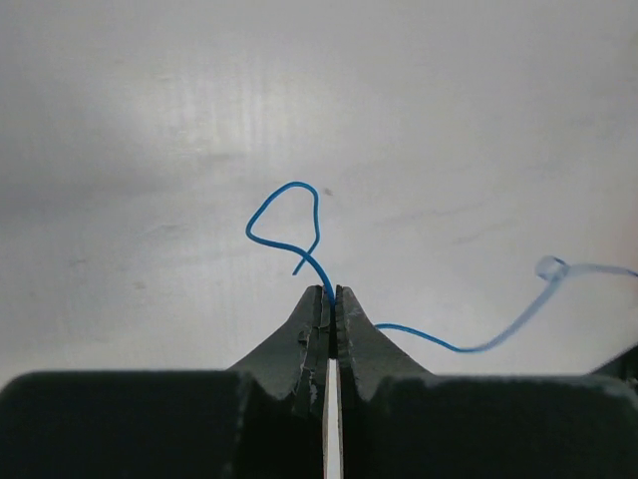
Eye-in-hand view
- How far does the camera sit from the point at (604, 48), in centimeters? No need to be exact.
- 31 cm
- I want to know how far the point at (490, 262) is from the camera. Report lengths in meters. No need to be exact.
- 0.33 m
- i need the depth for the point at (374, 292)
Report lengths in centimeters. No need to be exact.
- 27 cm
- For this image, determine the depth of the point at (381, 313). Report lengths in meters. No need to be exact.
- 0.28 m
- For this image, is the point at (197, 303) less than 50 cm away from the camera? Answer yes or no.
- yes
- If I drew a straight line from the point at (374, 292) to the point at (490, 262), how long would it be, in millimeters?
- 111 mm
